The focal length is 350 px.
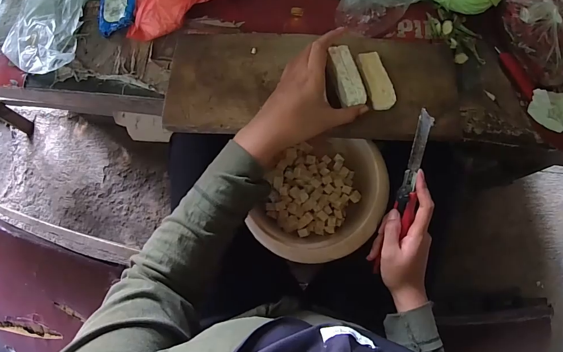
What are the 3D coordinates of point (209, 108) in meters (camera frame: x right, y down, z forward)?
(-0.099, -0.090, 0.463)

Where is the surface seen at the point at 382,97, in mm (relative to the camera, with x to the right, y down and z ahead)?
(134, -103, 445)

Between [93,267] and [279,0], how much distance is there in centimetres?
70.5

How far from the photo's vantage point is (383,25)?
19.62 inches

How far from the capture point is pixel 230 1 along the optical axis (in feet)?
1.741

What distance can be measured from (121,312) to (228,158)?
0.209m

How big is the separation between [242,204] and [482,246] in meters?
1.007

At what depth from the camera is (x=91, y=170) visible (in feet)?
3.921

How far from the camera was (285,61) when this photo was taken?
1.542 ft

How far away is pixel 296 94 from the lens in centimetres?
39.3

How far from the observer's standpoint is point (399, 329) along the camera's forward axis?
16.07 inches

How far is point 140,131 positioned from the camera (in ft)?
3.206

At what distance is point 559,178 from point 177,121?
1421 millimetres

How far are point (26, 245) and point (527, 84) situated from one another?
113.4 cm

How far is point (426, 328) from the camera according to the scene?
397 mm

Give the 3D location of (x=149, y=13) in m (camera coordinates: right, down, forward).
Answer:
(-0.212, -0.249, 0.479)

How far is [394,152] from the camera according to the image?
0.561 meters
